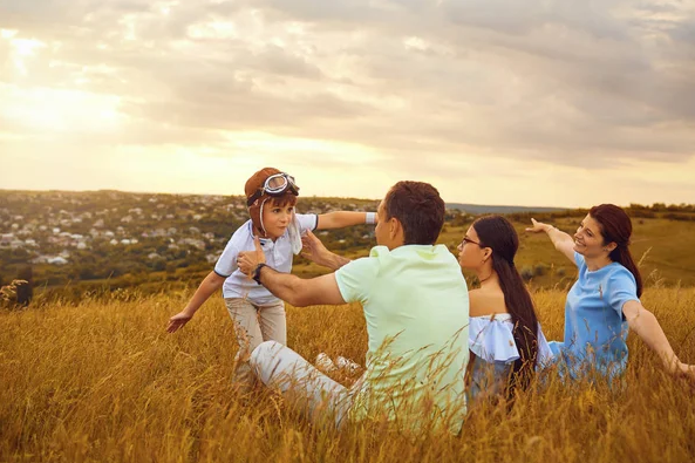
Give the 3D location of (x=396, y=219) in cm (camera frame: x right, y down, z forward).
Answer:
(27, -6, 328)

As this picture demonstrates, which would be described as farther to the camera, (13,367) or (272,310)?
(272,310)

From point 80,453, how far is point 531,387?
240 cm

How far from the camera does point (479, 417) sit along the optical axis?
2.87 metres

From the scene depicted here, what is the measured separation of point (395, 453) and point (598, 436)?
3.48ft

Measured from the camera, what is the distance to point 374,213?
5.21m

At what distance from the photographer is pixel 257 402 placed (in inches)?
157

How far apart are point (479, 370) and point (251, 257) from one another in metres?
1.67

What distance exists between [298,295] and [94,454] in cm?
127

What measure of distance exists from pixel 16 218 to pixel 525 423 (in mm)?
81105

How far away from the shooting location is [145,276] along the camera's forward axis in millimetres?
28447

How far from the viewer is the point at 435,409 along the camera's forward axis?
9.92 feet

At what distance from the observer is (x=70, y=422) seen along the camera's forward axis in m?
3.16

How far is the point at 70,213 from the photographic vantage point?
7485 centimetres

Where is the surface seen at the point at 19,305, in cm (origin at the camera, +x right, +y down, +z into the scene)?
(-353, 79, 654)

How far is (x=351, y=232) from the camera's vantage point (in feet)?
101

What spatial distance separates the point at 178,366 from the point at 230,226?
56134 mm

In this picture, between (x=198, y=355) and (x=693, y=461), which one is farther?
(x=198, y=355)

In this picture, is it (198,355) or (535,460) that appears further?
(198,355)

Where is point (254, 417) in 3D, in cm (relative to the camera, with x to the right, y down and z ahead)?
(-46, 92, 301)

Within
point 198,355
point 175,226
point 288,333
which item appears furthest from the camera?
point 175,226

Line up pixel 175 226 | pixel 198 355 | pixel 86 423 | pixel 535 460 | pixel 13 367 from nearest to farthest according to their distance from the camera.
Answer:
1. pixel 535 460
2. pixel 86 423
3. pixel 13 367
4. pixel 198 355
5. pixel 175 226

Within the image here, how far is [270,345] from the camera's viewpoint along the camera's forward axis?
3862mm
